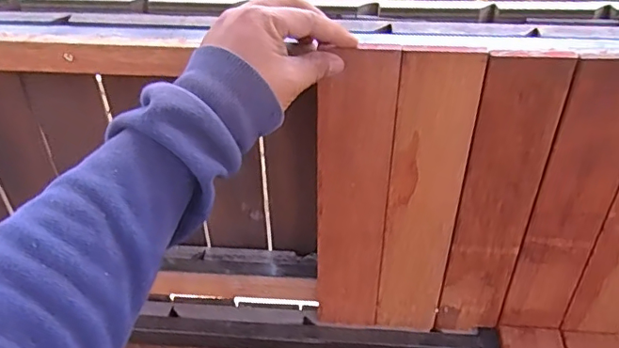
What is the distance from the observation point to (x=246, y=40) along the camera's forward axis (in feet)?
1.155

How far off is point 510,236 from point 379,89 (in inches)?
8.09

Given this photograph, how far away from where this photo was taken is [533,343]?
22.19 inches

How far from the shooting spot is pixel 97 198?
30.2cm

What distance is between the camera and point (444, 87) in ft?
1.378

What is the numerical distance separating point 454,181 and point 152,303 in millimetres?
378

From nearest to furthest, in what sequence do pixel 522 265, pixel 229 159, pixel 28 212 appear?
pixel 28 212 < pixel 229 159 < pixel 522 265

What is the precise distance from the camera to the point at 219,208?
0.615m

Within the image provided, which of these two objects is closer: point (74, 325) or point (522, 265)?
point (74, 325)

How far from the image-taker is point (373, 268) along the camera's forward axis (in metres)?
0.544

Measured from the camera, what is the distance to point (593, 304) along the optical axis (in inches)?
21.64

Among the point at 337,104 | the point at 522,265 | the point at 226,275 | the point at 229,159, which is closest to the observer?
the point at 229,159

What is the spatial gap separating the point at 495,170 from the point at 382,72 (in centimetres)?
14.0

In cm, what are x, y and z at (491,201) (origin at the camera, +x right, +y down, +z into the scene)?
(16.8, 2.6, 48.3)

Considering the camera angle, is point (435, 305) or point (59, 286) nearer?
point (59, 286)

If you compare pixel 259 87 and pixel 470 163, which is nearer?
pixel 259 87

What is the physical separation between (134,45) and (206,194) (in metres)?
0.171

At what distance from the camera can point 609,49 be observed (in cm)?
41.5

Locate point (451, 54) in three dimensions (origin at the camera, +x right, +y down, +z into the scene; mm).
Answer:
(109, -93, 404)

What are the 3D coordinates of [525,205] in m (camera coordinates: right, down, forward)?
(0.199, 0.029, 0.483)

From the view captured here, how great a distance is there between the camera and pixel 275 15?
362mm

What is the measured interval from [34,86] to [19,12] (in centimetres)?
8.2

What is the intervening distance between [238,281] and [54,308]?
33.9 centimetres
